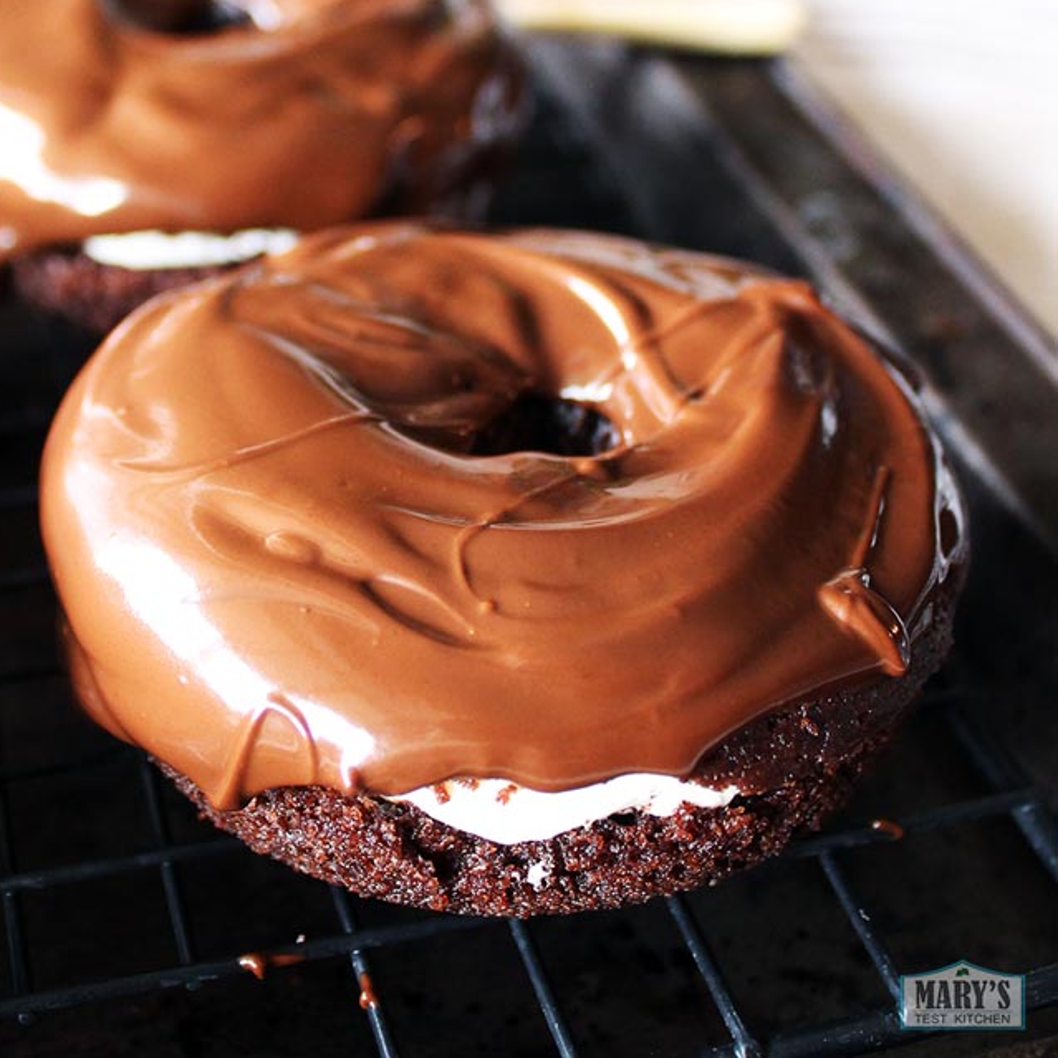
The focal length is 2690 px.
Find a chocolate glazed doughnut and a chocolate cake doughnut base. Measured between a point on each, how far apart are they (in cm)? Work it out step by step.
Chocolate glazed doughnut: pixel (499, 562), depth ≈ 23.6 cm
Chocolate cake doughnut base: pixel (615, 845), depth ≈ 24.1 cm
Difference across the image ≈ 2.8 cm
Depth difference = 24.1 - 23.6 = 0.5 cm
Distance = √(difference across the image² + depth difference²) = √(2.8² + 0.5²) = 2.8 cm
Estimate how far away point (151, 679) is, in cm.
24.1
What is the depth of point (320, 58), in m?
0.314
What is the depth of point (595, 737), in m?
0.230
